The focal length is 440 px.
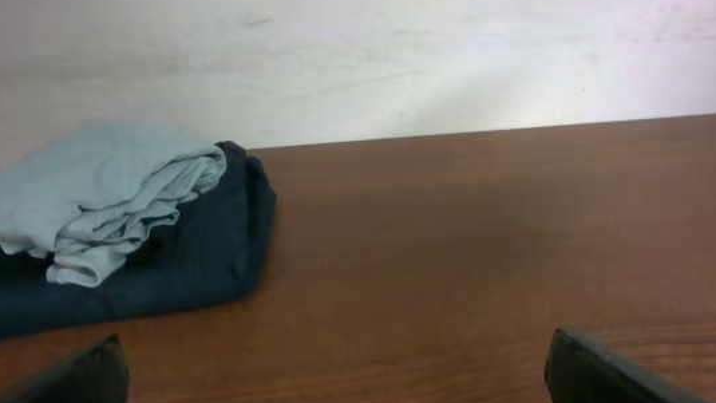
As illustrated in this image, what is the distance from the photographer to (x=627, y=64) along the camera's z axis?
0.618 meters

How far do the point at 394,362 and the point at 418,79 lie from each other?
1.339ft

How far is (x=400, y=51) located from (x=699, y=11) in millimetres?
403

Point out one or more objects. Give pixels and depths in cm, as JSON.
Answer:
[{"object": "dark cloth", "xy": [190, 267], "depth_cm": 32.8}, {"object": "white wall", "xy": [378, 39], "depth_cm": 55.9}]

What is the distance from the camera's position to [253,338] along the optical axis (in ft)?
1.039

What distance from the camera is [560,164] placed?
0.543 m

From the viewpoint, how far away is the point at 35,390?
0.066 metres

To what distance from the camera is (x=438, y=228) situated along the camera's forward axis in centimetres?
43.4

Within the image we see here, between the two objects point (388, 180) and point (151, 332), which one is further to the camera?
point (388, 180)

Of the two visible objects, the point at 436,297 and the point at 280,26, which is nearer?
the point at 436,297

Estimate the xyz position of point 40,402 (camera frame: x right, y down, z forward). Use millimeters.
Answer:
(-50, 32, 66)

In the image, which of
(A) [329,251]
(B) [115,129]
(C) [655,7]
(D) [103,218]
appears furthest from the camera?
(C) [655,7]

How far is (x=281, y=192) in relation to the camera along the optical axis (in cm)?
50.6

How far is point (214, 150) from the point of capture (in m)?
0.435

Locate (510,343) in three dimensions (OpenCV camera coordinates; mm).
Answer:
(107, 99, 308)

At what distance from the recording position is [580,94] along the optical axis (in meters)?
0.633

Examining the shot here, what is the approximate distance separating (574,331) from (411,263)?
0.135 meters

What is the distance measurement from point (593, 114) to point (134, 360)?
0.662m
